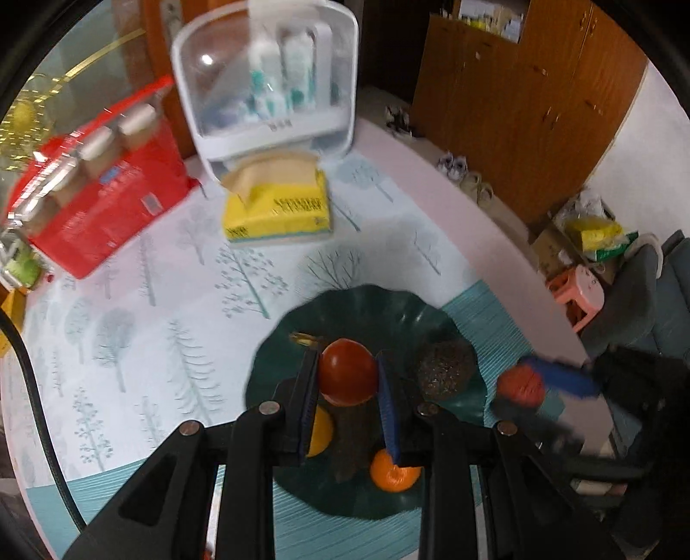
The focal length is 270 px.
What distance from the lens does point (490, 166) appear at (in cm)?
142.0

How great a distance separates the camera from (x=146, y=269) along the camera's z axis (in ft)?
1.02

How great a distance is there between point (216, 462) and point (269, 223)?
0.916 ft

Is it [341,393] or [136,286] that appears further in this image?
[136,286]

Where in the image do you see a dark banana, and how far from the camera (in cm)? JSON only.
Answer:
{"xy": [354, 435], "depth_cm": 20.5}

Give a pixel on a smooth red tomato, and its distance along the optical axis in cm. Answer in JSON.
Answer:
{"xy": [347, 378], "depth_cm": 10.3}

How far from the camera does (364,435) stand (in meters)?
0.21

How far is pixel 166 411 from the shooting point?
0.752 ft

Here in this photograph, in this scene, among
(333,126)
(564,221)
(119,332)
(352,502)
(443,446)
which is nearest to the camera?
(443,446)

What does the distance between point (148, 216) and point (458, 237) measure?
1.613 ft

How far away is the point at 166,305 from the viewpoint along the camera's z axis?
0.29m

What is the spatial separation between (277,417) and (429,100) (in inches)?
84.13

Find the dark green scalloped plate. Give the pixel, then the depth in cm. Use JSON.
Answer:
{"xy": [388, 315], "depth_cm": 28.3}

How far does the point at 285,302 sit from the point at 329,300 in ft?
0.19

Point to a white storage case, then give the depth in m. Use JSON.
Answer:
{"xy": [268, 82], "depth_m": 0.278}

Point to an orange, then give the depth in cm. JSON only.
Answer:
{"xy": [393, 473], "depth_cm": 18.7}

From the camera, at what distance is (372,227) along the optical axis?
1.176 feet

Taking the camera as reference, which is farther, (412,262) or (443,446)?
(412,262)

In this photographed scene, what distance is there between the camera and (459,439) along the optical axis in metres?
0.06

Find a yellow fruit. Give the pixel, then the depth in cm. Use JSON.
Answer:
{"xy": [320, 429], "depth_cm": 19.6}

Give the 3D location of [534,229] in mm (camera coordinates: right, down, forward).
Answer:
(1239, -404, 1361)

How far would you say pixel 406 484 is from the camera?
184mm

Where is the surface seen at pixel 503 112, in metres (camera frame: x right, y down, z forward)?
(0.958, -1.078, 1.102)
